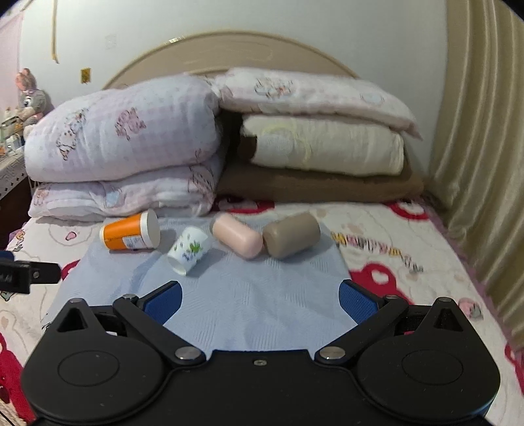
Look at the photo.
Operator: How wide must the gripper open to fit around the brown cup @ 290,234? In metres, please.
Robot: 0.076 m
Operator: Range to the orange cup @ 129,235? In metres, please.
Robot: 0.469 m
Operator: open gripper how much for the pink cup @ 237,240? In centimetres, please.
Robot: 5.8 cm
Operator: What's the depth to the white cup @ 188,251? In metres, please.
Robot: 0.440 m
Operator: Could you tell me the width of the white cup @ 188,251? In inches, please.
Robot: 2.4 in
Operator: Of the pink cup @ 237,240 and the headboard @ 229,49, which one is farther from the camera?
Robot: the headboard
